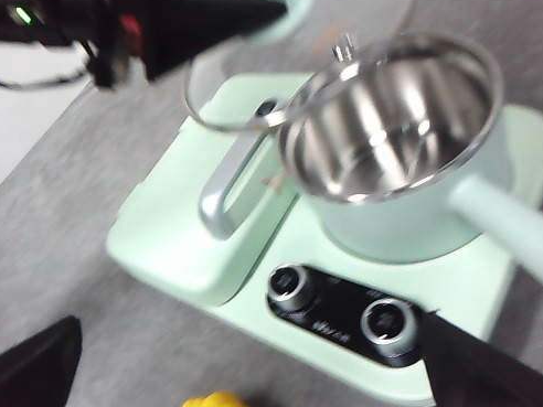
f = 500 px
Depth of the point at <27, 388> from the viewer? In cm, please. Answer: 9.5 cm
Looking at this photo, what's the depth of the point at <220, 105>? In cm, please. Answer: 54.6 cm
I need to know: is the point at <252, 137> nearer the camera than the point at <522, 196> is? Write 1 for yes and 0 for no. Answer: 0
depth from camera for the point at <360, 128>
In cm, please. Answer: 41.0 cm
Length of the straight line joining the point at <252, 137> and the point at <360, 128>? In cm, please. Answer: 9.1 cm
